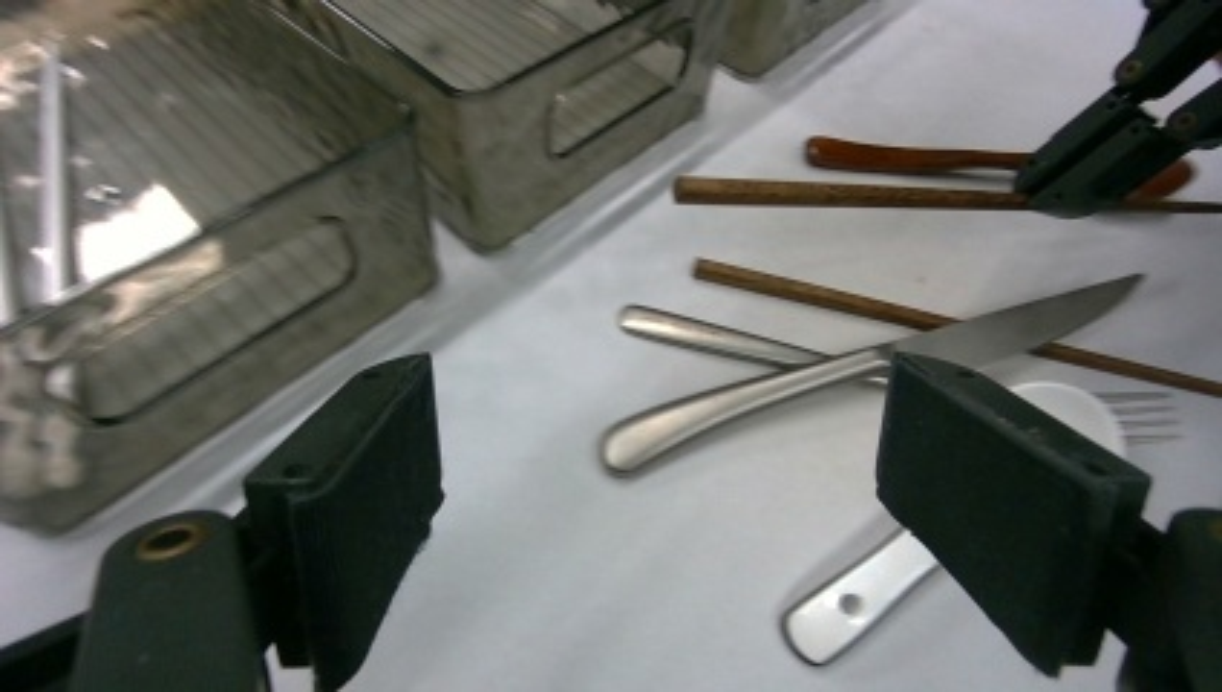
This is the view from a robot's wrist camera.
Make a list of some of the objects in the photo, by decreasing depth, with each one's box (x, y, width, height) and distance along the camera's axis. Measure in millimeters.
- brown wooden spoon: [807, 136, 386, 63], 299 mm
- brown wooden chopstick: [672, 176, 550, 37], 283 mm
- clear gray plastic bin: [0, 0, 438, 531], 258 mm
- silver table knife: [602, 274, 539, 199], 216 mm
- clear gray plastic bin: [271, 0, 455, 251], 210 mm

